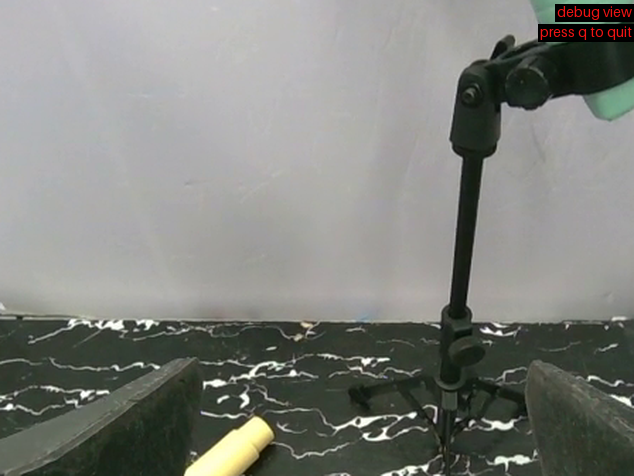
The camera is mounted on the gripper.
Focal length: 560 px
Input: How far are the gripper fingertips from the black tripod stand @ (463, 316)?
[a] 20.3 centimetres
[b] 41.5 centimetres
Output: [a] 20.3 centimetres
